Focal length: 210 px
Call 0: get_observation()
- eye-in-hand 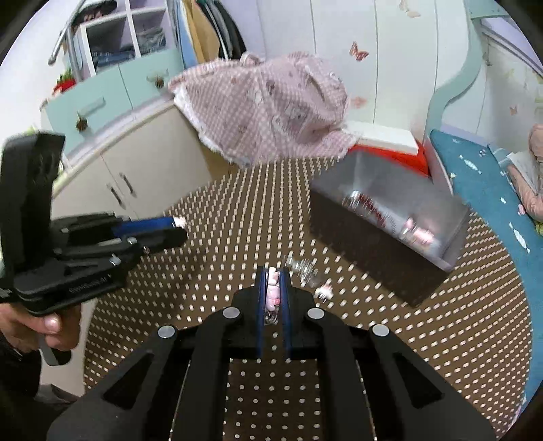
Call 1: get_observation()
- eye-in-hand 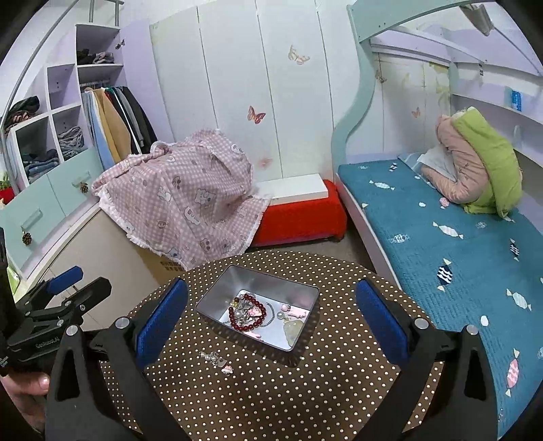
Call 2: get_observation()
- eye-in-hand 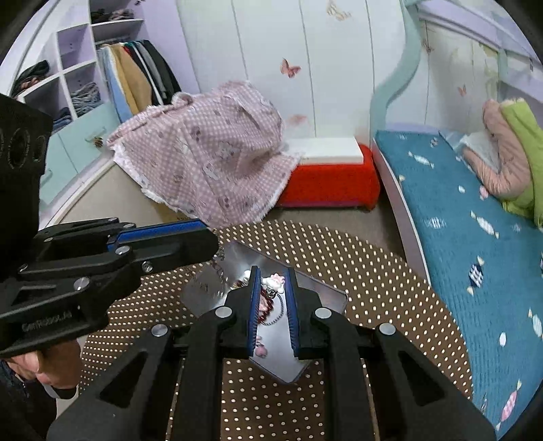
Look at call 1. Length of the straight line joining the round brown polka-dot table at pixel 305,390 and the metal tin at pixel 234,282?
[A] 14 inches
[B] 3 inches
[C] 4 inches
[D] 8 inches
D
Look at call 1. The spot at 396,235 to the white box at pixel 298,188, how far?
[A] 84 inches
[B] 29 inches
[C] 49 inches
B
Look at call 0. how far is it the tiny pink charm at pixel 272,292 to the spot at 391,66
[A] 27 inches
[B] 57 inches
B
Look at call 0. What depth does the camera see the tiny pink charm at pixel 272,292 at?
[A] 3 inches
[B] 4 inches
B
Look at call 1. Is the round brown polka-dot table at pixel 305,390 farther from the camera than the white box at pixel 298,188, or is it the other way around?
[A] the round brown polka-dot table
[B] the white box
B
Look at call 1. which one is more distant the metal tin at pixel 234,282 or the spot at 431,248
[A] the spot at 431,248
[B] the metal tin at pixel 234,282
A
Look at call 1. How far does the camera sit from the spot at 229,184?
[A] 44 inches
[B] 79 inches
A
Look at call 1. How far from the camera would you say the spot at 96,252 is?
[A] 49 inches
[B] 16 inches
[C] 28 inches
C
